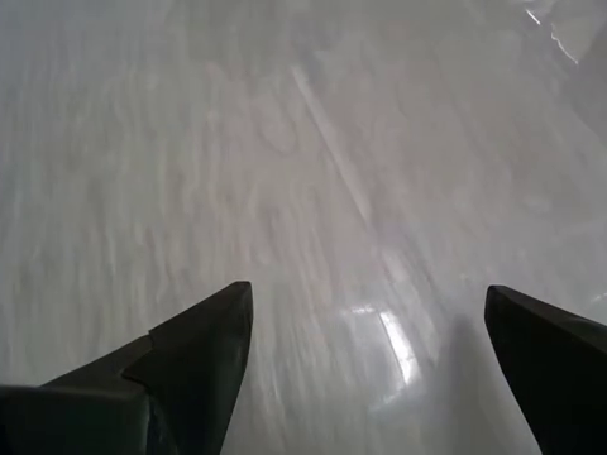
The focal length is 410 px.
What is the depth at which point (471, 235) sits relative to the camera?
132 mm

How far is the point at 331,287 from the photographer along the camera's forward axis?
0.125m

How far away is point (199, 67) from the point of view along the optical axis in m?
0.174

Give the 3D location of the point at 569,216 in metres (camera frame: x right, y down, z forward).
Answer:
(0.092, -0.004, 0.134)

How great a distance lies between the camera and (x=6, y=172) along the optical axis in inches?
5.86

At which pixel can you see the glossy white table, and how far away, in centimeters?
[153,140], 15.5 centimeters

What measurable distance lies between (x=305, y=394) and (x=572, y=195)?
0.114m

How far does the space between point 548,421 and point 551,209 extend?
0.083 m

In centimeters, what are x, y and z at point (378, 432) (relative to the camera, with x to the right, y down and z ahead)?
(2.0, 5.3, 10.4)

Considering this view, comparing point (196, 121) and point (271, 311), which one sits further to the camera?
point (196, 121)

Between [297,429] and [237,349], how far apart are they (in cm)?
3.1

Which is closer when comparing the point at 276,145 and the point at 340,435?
the point at 340,435

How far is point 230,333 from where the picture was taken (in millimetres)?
87

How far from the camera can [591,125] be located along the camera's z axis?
155 mm

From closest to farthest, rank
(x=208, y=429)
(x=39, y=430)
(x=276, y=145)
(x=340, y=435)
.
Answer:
(x=39, y=430) → (x=208, y=429) → (x=340, y=435) → (x=276, y=145)

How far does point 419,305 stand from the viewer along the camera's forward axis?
0.397 feet

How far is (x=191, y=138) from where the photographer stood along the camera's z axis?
0.155 meters
